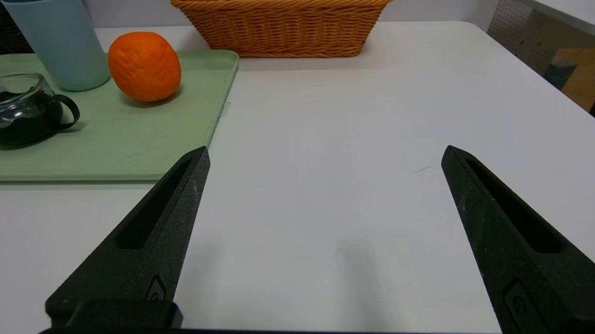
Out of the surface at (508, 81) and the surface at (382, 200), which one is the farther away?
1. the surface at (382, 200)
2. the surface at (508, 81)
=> 2.
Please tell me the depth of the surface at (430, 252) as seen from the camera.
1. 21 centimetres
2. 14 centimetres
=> 1.
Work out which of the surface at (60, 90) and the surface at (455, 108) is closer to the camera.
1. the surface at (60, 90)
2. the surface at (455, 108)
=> 2.
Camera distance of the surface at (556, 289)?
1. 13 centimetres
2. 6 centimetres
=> 2.
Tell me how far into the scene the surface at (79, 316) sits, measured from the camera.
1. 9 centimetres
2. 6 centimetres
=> 2.
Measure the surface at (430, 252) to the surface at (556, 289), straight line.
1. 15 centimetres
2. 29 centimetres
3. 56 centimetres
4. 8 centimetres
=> 1.
